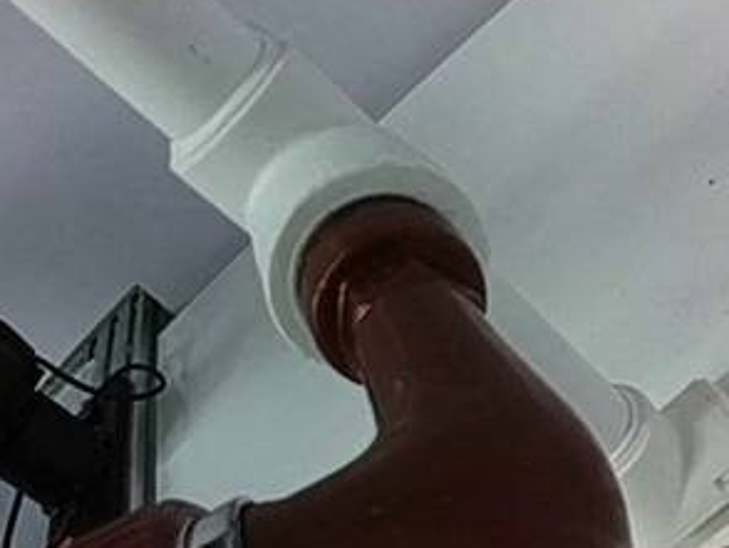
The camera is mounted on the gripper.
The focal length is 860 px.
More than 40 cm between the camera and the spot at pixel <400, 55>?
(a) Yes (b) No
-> a
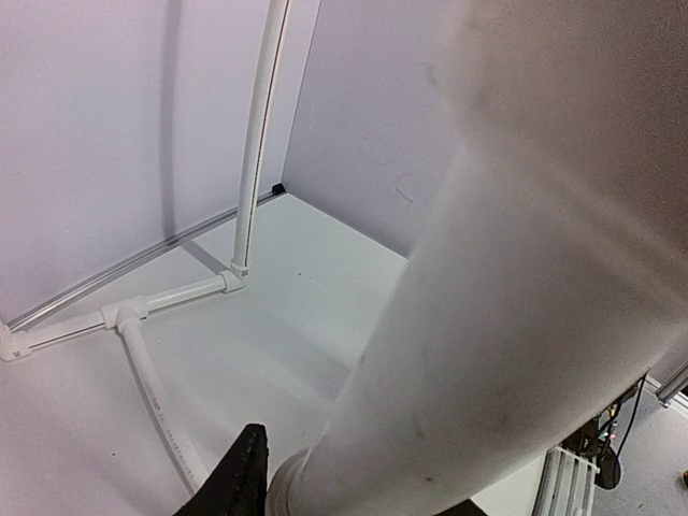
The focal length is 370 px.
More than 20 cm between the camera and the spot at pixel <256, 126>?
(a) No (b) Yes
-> b
